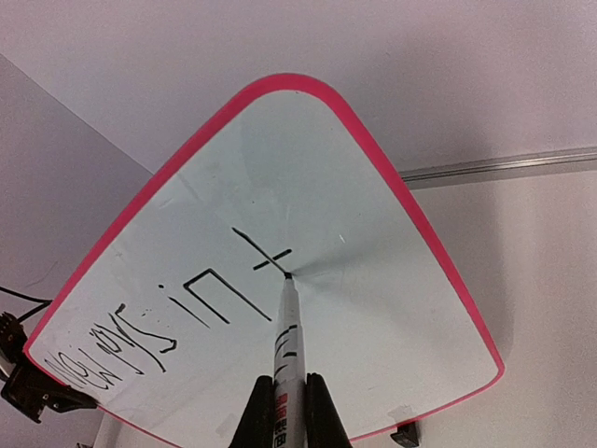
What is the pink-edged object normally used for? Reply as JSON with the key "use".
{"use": "writing on"}
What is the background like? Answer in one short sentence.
The background is plain and pale.
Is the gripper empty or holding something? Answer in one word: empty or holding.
holding
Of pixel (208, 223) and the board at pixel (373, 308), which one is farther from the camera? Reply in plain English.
Out of the board at pixel (373, 308) and pixel (208, 223), the one further from the camera is the board at pixel (373, 308).
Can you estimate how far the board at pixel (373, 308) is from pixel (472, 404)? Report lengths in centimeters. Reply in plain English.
In the real scene, pixel (472, 404) and the board at pixel (373, 308) are separated by 18.0 centimetres, point to point.
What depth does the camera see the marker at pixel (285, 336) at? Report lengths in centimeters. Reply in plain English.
The distance from the camera to the marker at pixel (285, 336) is 10.9 centimetres.
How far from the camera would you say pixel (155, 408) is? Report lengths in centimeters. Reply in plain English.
Looking through the camera, pixel (155, 408) is about 24.2 centimetres away.
